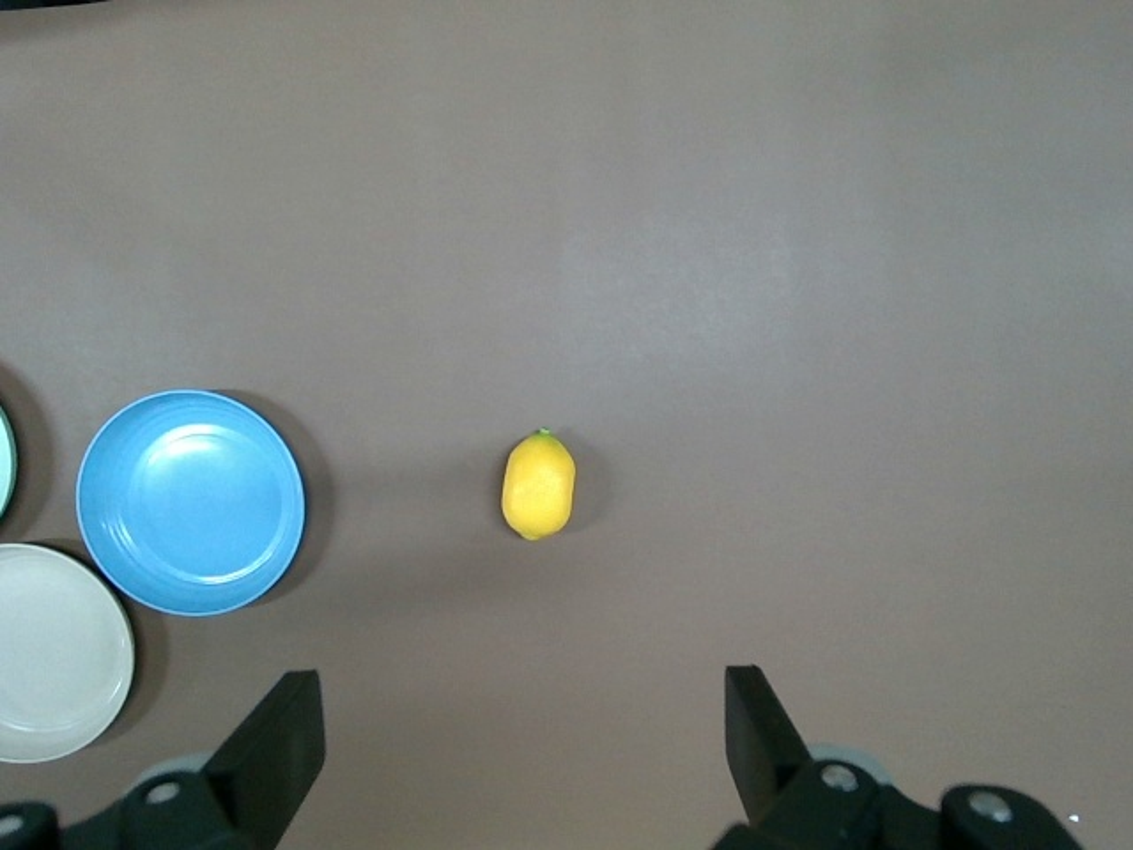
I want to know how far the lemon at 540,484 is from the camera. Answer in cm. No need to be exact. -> I'd estimate 55 cm.
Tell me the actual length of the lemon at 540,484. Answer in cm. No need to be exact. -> About 9 cm.
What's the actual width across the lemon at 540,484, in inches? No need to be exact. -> About 2 in across.
